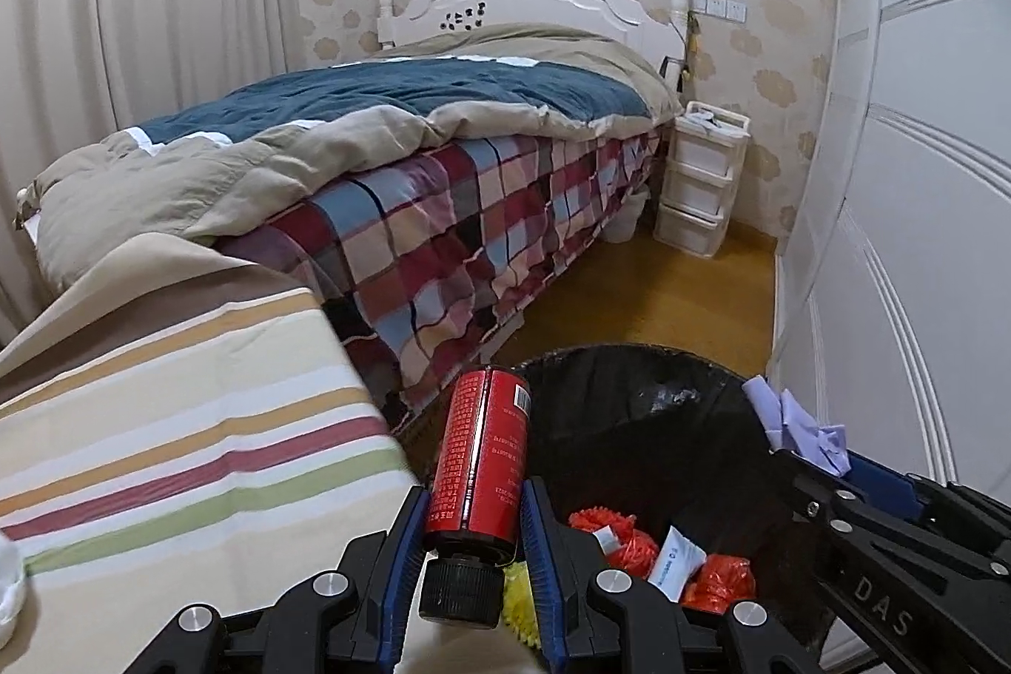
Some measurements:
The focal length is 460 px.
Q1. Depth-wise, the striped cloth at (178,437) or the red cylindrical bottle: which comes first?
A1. red cylindrical bottle

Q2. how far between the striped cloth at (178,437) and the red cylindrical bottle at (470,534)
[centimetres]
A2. 15.7

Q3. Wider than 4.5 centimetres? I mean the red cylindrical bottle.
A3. no

